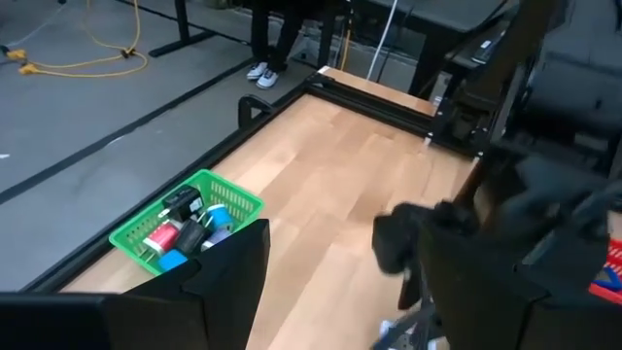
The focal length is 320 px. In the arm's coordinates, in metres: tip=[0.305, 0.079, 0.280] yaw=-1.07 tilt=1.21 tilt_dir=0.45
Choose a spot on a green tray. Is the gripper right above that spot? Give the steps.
Green tray: pixel (221, 192)
Spot straight below the gripper: below the image
Offset right in the image ≈ -0.109 m
Offset up in the image ≈ 0.258 m
Image right, in the arm's axes = (cos(yaw), sin(yaw)) = (cos(-1.07), sin(-1.07)) = (0.480, -0.877)
Image up, in the arm's axes = (-sin(yaw), cos(yaw)) = (0.877, 0.480)
Move = offset right · image right + offset up · image up = -0.109 · (0.480, -0.877) + 0.258 · (0.877, 0.480) = (0.174, 0.219) m
Target = tip + move = (0.305, 0.079) + (0.174, 0.219) = (0.479, 0.298) m
Distance to move = √(0.174² + 0.219²) = 0.280 m
Lined up (within 0.02 m)? 0.280 ≥ 0.02, so no
